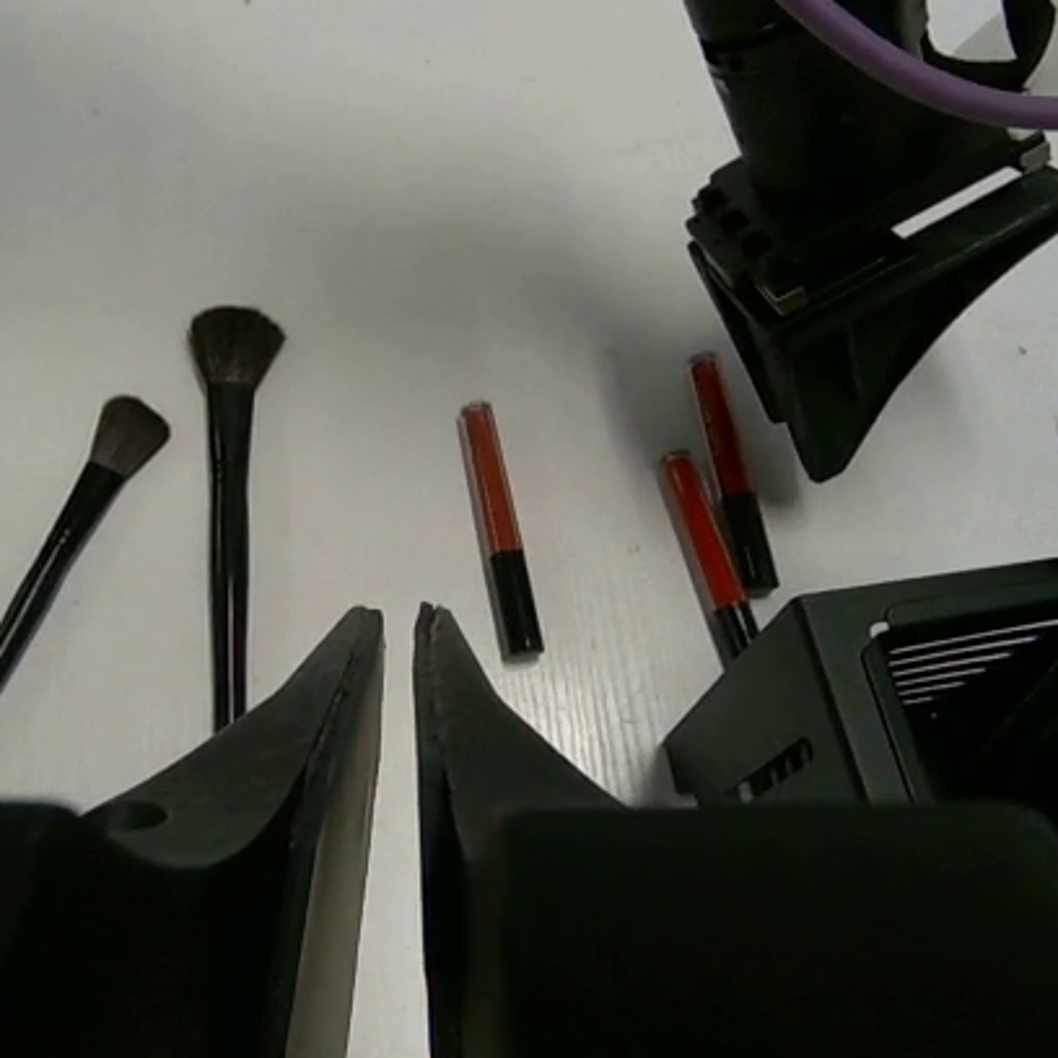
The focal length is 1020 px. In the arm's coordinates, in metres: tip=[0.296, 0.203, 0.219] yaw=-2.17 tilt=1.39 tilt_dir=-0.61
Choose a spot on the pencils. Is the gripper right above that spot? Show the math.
Pencils: pixel (499, 527)
Going straight down, the gripper lands at: (382, 878)
Offset right in the image ≈ 0.039 m
Offset up in the image ≈ 0.124 m
Image right, in the arm's axes = (cos(yaw), sin(yaw)) = (cos(-2.17), sin(-2.17)) = (-0.564, -0.826)
Image up, in the arm's axes = (-sin(yaw), cos(yaw)) = (0.826, -0.564)
Move = offset right × image right + offset up × image up = 0.039 × (-0.564, -0.826) + 0.124 × (0.826, -0.564) = (0.080, -0.102) m
New position = tip + move = (0.296, 0.203) + (0.080, -0.102) = (0.376, 0.101) m
Distance to move = √(0.080² + (-0.102)²) = 0.130 m
Lined up (within 0.02 m)? 0.130 ≥ 0.02, so no
